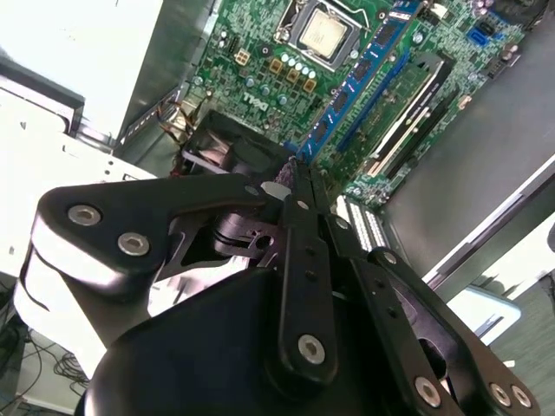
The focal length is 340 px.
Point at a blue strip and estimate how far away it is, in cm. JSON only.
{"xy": [343, 145], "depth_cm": 34.5}
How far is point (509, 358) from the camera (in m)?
1.86
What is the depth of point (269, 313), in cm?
7.6
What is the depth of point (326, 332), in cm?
7.0
